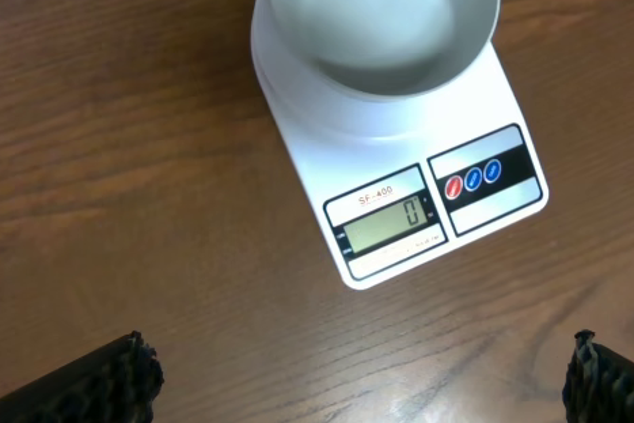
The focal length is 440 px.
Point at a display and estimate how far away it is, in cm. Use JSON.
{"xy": [397, 218], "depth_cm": 28.5}
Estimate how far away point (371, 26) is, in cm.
26.7
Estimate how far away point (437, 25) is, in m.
0.27
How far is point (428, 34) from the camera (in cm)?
26.9
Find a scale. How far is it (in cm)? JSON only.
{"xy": [418, 165], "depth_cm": 28.5}
